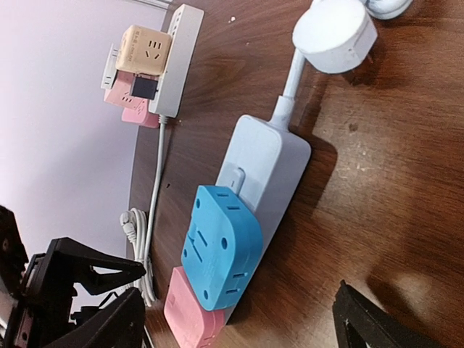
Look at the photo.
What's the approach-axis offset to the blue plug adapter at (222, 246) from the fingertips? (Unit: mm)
29
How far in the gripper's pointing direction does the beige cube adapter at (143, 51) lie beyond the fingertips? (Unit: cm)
23.8
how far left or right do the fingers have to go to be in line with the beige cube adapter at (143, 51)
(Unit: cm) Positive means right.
-11.5
